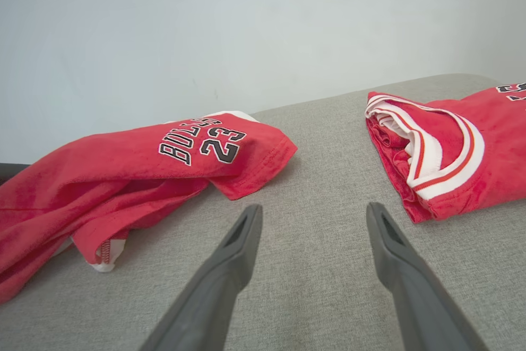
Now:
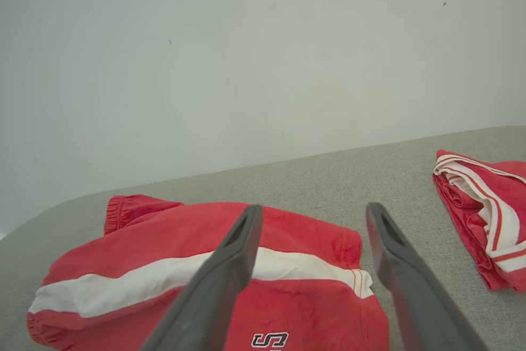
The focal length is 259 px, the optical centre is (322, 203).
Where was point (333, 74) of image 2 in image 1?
[264, 23]
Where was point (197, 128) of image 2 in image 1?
[114, 92]
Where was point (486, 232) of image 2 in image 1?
[410, 164]
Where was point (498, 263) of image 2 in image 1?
[419, 192]
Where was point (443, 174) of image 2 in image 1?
[374, 117]
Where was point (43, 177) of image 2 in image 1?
out of view
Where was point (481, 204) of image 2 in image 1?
[408, 140]
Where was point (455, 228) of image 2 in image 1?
[384, 168]
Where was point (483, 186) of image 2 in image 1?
[410, 121]
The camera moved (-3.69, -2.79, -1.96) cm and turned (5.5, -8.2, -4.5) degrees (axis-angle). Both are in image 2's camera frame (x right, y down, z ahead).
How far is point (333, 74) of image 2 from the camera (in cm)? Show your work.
In image 1: (264, 23)
Lens distortion: small
Corrected for the turn = (264, 23) rotated by (-5.5, 8.2, 4.5) degrees = (316, 58)
Parallax in x = 316 - 333 = -17 px
Pixels from centre = 316 - 322 = -6 px
Depth = (focal length * move right - pixels from centre * move ahead) / parallax = (259 * (-3.69) - (-6) * (-1.96)) / (-17) = (-955.71 - 11.76) / (-17) = -967.47 / (-17) = 56.9 cm
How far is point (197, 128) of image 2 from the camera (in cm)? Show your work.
In image 1: (114, 92)
Lens distortion: too large to triangulate
Depth by eye ~ 64.6 cm
